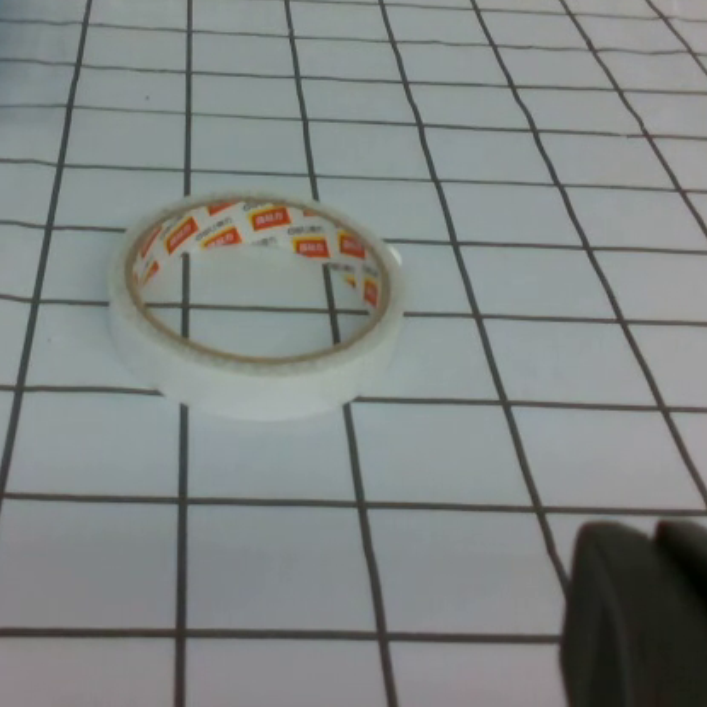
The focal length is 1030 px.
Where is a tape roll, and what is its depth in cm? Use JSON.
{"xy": [229, 384], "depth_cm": 28.8}
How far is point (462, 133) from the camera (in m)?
0.432
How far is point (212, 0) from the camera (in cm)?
50.8
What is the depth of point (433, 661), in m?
0.244
